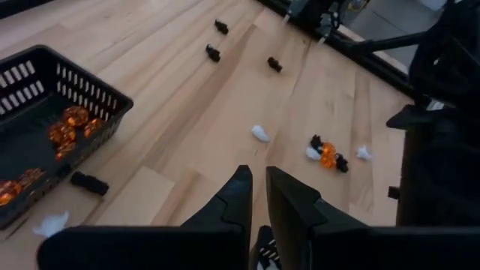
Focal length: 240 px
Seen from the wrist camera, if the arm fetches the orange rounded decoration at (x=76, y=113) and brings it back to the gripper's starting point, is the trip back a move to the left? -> no
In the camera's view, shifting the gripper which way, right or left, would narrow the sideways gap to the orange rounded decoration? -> left
